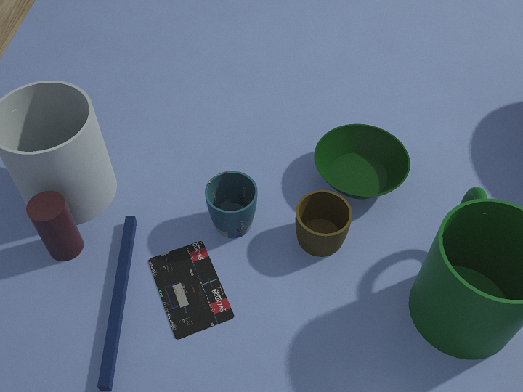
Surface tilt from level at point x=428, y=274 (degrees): 90
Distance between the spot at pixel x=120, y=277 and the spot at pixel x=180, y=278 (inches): 2
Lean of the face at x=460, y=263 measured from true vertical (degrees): 2
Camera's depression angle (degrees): 53
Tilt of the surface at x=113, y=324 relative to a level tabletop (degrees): 0
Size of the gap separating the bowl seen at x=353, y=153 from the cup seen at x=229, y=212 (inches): 3
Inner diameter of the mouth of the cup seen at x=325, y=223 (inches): 2
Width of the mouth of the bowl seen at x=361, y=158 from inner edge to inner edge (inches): 4
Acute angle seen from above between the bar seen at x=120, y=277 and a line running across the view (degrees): 90
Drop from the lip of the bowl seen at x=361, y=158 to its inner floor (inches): 1
